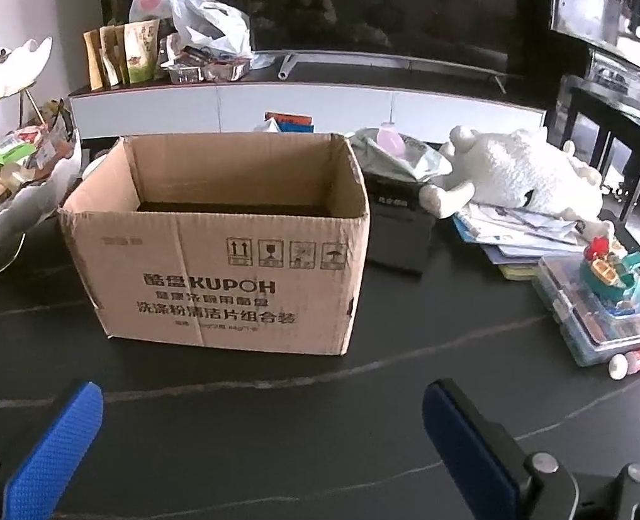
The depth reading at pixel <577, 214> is 0.49 metres.
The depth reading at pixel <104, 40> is 1.20 metres.
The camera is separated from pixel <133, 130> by 1.38 metres.
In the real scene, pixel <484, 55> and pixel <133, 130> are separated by 1.55 metres, point to point.
